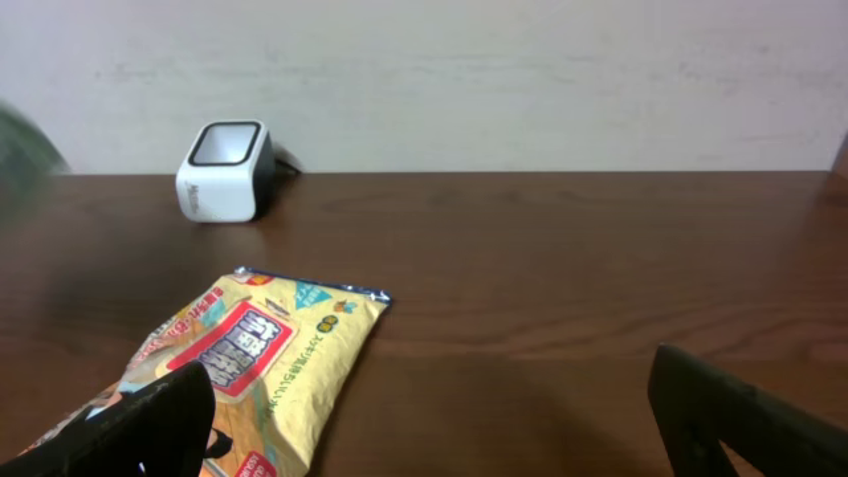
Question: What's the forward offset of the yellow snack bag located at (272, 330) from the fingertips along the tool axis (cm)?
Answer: 17 cm.

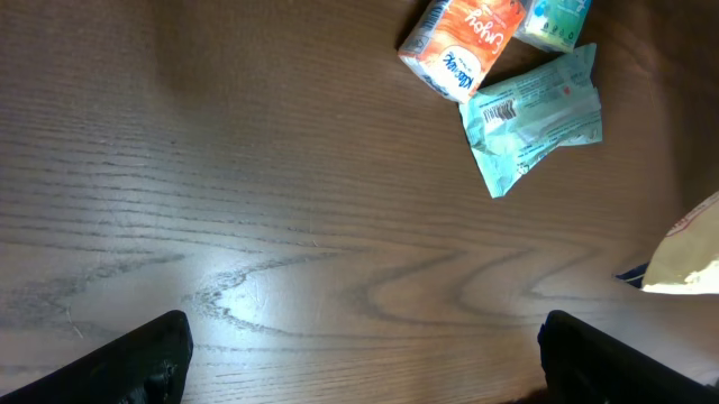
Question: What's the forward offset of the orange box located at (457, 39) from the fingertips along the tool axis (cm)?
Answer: 17 cm.

